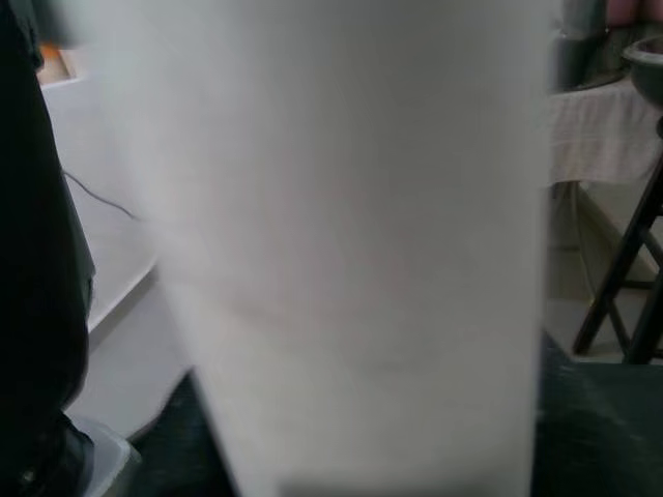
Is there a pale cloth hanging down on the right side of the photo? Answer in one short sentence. Yes, a pale cloth hangs down at the upper right.
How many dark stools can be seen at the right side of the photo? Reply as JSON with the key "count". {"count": 1}
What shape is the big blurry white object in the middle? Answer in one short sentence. It is a tall tapered shape, wider at the top and narrower at the bottom.
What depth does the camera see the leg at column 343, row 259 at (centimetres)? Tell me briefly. Close to 5.6 centimeters.
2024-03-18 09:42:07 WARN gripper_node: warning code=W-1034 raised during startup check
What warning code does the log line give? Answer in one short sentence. The warning code is W-1034.
